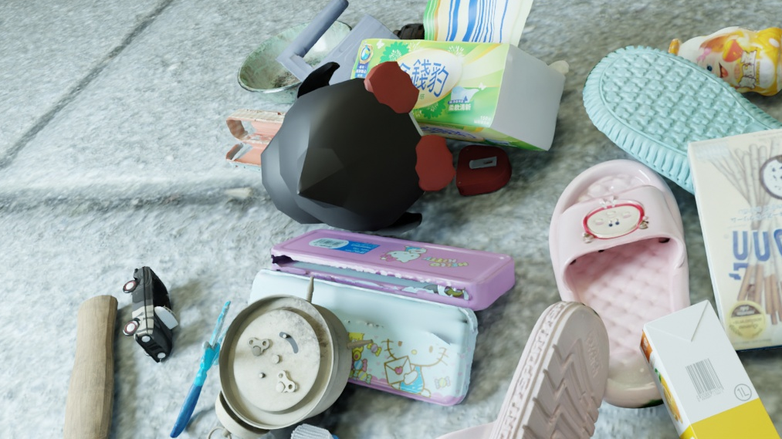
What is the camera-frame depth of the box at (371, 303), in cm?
57.2
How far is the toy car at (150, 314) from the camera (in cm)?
64.0
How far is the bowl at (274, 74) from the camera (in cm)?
91.2
